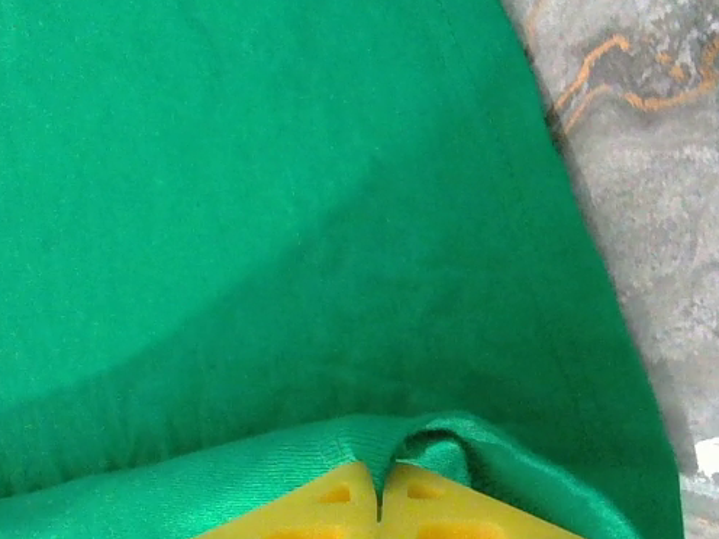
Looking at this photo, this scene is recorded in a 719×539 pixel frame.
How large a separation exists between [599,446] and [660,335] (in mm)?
35

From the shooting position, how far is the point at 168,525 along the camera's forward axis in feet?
0.651

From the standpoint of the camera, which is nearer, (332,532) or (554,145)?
(332,532)

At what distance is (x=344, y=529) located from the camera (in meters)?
0.070

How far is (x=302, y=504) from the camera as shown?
0.076 m

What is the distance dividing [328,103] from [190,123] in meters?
0.059

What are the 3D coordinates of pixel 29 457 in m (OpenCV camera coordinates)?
(-0.206, 0.117, 0.353)

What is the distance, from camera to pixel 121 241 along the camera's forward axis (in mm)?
241

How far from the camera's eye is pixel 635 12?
0.122 m

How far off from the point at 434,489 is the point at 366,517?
0.042 ft

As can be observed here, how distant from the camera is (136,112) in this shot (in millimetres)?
213

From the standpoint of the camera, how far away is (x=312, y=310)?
0.191m

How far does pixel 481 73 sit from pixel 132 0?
0.428 feet

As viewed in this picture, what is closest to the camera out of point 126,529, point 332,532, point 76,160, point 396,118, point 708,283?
point 332,532

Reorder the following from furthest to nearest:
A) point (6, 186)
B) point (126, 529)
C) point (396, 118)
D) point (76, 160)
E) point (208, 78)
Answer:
1. point (6, 186)
2. point (76, 160)
3. point (126, 529)
4. point (208, 78)
5. point (396, 118)

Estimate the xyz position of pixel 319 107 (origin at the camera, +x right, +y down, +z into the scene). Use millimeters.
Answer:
(-12, -48, 169)

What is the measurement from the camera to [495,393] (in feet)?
0.532

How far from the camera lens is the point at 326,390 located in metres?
0.195

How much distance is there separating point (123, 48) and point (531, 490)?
198 millimetres

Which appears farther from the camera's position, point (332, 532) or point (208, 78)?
point (208, 78)

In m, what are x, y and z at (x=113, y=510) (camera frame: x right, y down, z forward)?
(-0.093, 0.092, 0.215)

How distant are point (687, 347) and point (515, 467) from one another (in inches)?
2.04

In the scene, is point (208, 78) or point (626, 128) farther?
point (208, 78)
